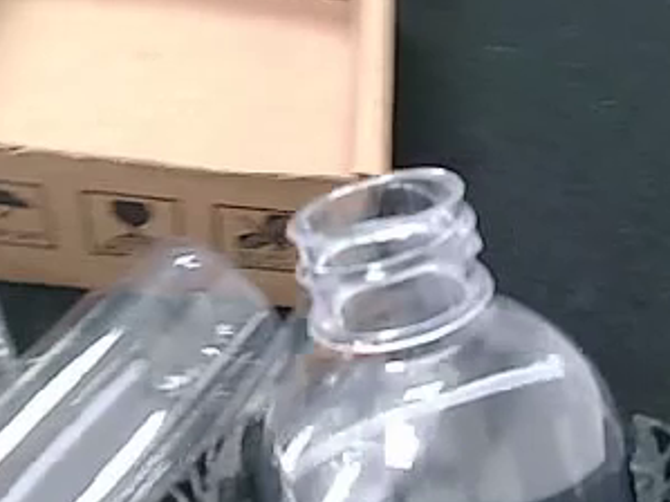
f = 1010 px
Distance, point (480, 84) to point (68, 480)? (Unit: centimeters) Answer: 19.4 centimeters
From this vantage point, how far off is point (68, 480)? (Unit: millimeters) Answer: 205 millimeters
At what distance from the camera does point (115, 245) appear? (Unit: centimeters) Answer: 25.7 centimeters
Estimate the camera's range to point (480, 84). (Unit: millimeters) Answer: 337 millimeters
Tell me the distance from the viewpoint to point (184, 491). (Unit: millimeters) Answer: 113 millimeters
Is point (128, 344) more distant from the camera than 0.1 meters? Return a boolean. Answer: true
